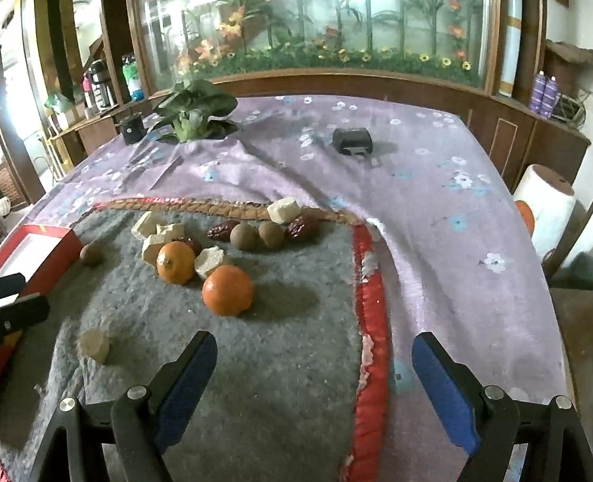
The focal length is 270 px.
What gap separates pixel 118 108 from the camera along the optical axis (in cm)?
129.1

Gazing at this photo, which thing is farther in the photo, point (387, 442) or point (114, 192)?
point (114, 192)

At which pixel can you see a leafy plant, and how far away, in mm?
[194,113], 388 mm

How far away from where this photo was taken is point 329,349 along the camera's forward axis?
0.160 metres

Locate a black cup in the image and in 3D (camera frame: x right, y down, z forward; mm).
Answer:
[131, 128], at (-386, -269, 521)

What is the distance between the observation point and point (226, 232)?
236 millimetres

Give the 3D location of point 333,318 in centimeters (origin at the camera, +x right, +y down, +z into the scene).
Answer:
(2.4, 5.1, 17.6)

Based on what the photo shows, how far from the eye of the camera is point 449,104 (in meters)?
1.043

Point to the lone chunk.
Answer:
(94, 345)

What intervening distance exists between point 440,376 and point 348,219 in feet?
0.564

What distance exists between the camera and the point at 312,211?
239 mm

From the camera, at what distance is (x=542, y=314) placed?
0.151 meters

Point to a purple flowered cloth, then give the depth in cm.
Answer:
(418, 213), 25.6 cm

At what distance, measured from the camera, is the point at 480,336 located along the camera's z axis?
0.153 metres

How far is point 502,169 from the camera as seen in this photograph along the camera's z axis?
3.481ft

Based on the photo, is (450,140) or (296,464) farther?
(450,140)

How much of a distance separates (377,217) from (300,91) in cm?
115.2

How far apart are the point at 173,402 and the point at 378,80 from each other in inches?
52.62

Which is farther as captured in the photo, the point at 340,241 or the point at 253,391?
the point at 340,241

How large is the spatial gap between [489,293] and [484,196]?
146mm

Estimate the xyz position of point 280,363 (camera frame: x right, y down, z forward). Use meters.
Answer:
(-0.010, 0.075, 0.156)
